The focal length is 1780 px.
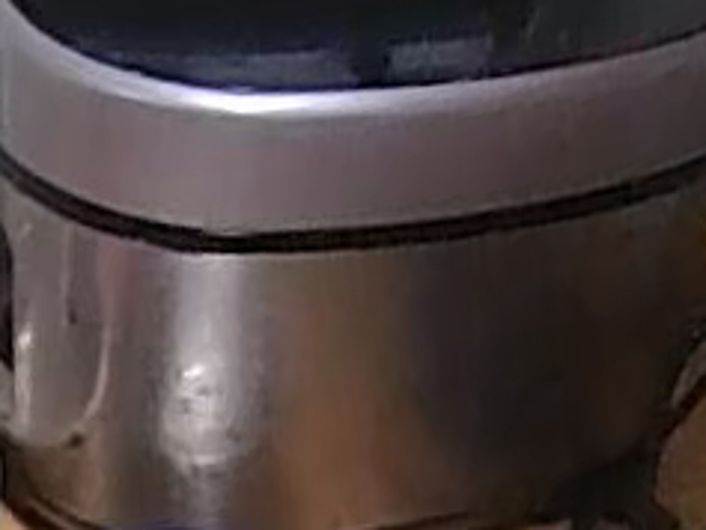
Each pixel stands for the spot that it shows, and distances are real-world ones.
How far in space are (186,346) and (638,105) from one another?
0.583 ft

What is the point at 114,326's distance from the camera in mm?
608

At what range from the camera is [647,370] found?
27.47 inches

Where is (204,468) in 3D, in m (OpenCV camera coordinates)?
(-0.053, 0.073, 0.636)

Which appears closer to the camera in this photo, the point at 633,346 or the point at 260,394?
the point at 260,394

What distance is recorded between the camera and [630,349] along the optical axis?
683 mm

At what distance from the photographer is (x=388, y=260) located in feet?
1.93

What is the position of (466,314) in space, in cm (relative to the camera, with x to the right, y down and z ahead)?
(4.0, 1.7, 62.7)

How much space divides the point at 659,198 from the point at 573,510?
5.98 inches

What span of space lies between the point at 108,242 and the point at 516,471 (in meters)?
0.21

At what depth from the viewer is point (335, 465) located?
0.65 metres

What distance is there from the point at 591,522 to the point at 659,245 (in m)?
0.13

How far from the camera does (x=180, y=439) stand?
2.059 feet

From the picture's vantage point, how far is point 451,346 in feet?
2.09

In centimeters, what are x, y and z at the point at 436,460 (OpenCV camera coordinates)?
(3.2, 7.4, 68.0)

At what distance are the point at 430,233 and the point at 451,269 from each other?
0.92 inches

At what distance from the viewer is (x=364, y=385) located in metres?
0.63

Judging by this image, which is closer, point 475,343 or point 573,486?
point 475,343

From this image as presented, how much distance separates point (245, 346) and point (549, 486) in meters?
0.17

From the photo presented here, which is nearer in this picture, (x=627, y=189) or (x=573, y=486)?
(x=627, y=189)

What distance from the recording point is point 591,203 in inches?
24.17
